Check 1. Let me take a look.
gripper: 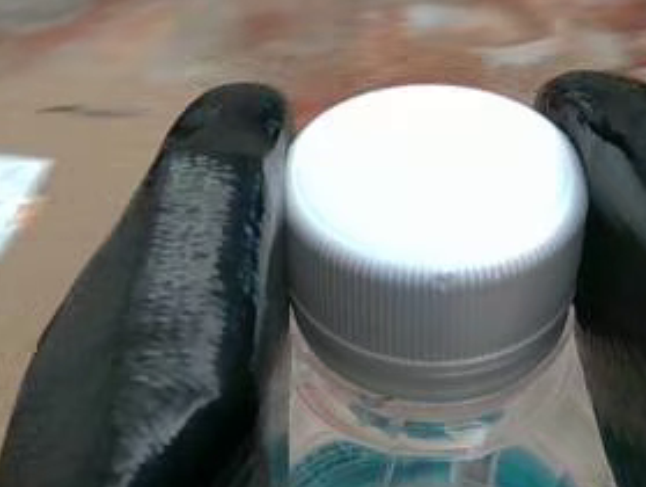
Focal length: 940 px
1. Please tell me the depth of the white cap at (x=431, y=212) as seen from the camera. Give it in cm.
7.8
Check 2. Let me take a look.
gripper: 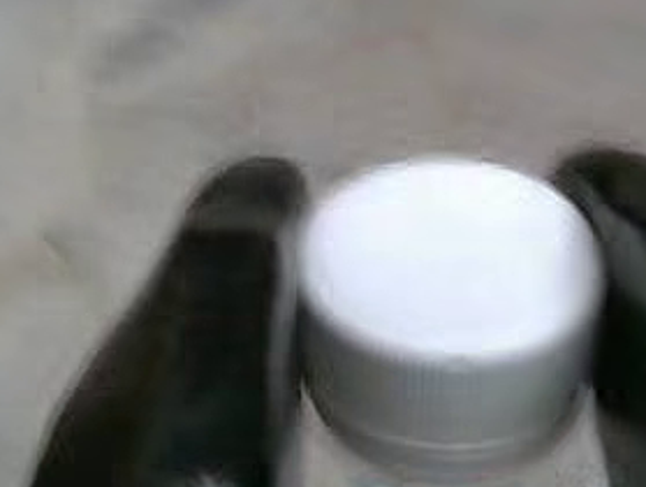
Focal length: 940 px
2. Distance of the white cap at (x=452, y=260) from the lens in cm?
8.1
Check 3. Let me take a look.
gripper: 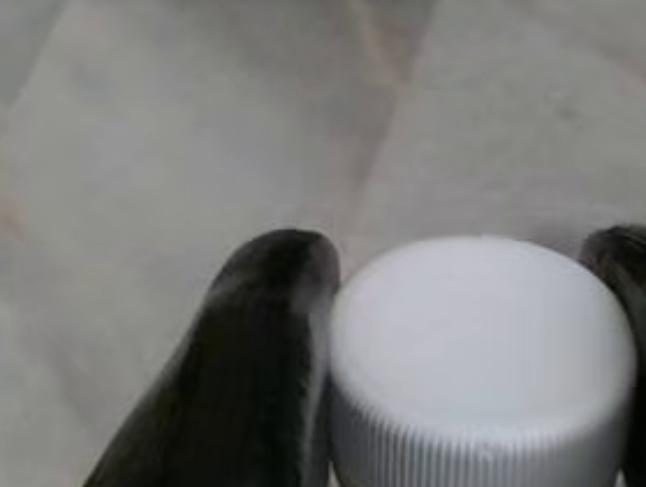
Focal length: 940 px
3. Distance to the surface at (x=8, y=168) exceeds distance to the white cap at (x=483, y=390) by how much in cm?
74.4
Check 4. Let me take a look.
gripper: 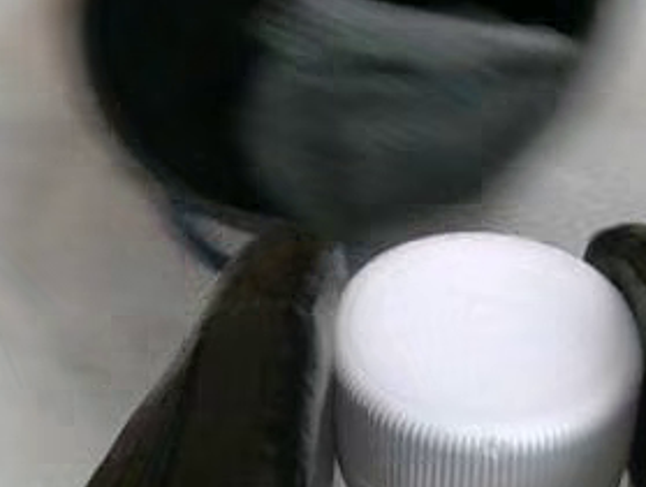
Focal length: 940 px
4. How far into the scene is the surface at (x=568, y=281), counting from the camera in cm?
9.0
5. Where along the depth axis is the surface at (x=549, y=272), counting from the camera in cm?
9.1
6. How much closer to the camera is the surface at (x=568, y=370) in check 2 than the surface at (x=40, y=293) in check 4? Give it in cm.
72.1
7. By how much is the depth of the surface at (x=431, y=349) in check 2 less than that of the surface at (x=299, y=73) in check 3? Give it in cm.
71.1
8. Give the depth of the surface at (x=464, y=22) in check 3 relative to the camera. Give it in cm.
75.9
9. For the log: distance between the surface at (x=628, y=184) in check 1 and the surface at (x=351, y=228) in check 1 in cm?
2.2
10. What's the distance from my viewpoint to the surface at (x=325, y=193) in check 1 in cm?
8.1
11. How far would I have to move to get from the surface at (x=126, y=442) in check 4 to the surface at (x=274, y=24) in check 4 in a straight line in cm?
62.8
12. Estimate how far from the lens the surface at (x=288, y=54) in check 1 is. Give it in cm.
50.7
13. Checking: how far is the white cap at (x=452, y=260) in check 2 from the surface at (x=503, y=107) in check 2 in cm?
77.4
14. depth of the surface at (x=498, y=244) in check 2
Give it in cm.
8.2
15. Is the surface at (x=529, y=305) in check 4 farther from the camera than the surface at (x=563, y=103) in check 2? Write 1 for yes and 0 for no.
0
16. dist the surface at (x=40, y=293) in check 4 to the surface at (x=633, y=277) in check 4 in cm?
76.1
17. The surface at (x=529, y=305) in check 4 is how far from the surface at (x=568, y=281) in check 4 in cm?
0.5
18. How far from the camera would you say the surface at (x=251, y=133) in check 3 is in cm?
78.2
